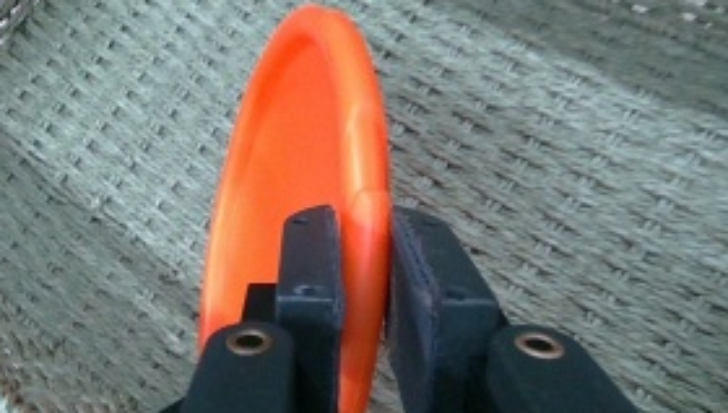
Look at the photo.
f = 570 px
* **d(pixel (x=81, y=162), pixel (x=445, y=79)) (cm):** 17.6
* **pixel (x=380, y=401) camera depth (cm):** 21.0
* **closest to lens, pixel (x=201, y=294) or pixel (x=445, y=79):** pixel (x=201, y=294)
